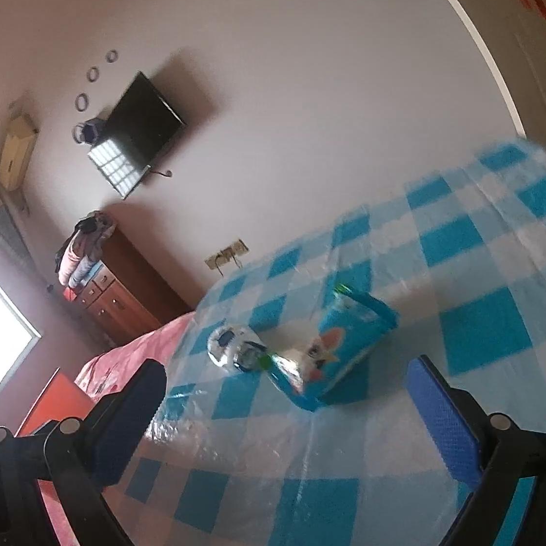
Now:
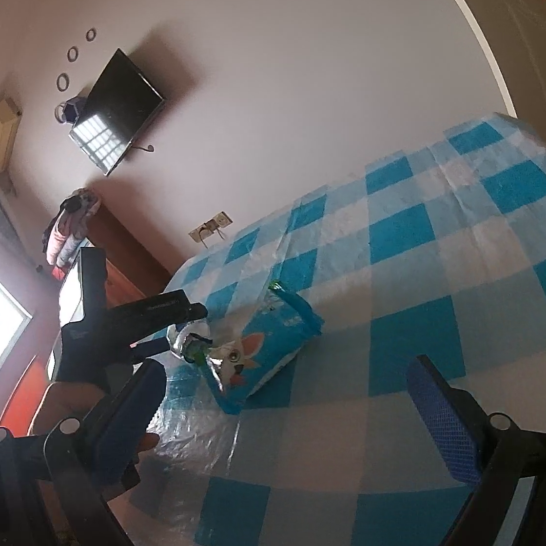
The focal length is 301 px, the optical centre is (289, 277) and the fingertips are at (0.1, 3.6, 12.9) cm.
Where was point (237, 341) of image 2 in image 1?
[315, 337]
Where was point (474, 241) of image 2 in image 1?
[518, 242]
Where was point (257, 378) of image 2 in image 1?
[334, 373]
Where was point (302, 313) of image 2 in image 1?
[377, 309]
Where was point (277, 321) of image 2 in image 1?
[354, 317]
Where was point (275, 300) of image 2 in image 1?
[348, 299]
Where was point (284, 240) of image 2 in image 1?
[333, 254]
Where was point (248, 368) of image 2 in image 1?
[329, 363]
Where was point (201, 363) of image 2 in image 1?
[265, 367]
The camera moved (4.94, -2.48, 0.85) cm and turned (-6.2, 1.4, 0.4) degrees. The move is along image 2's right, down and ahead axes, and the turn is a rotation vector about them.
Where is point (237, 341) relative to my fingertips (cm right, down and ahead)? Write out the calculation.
Same point in image 1: (315, 337)
Lens distortion: small
Corrected for the turn = (315, 337) rotated by (6.2, -1.4, -0.4) degrees = (308, 303)
Shift in x = 308 - 237 = 71 px
Pixels from centre = 308 - 289 = 19 px
Depth = (focal length * move right - pixels from centre * move ahead) / shift = (301 * 4.94 - 19 * 0.85) / 71 = (1486.94 - 16.15) / 71 = 1470.79 / 71 = 20.7 cm
Right of the camera: about -3.7 cm
Down from the camera: about 4.5 cm
From the fingertips = (right, down, depth) - fingertips = (-3.7, 4.5, 20.7) - (0.1, 3.6, 12.9) = (-3.8, 0.9, 7.8) cm
Would closing now pinch that exact spot? no
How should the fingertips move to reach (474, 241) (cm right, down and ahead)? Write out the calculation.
Same point in image 1: (518, 242)
Lens distortion: too large to triangulate
Estimated depth: about 18.0 cm
Right of the camera: about 12.8 cm
Down from the camera: about -2.5 cm
From the fingertips = (right, down, depth) - fingertips = (12.8, -2.5, 18.0) - (0.1, 3.6, 12.9) = (12.7, -6.1, 5.1) cm
Would closing now pinch that exact spot? no
